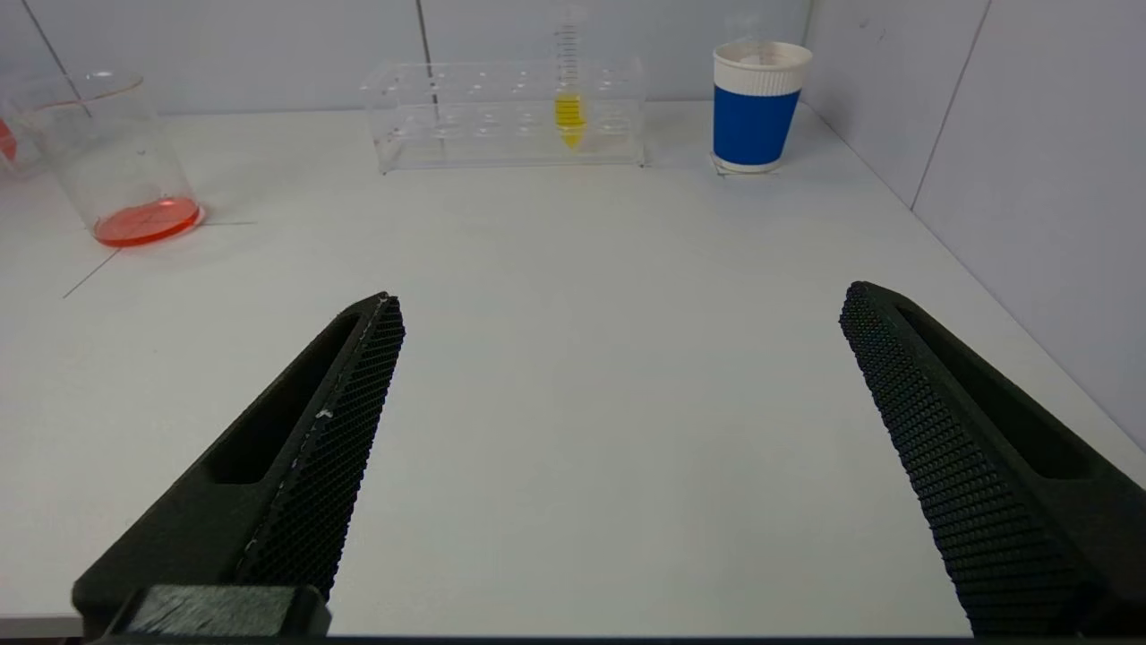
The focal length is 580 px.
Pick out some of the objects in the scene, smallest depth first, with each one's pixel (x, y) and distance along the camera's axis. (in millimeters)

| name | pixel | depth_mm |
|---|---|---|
| clear plastic beaker | [99, 133] | 384 |
| blue paper cup | [758, 84] | 446 |

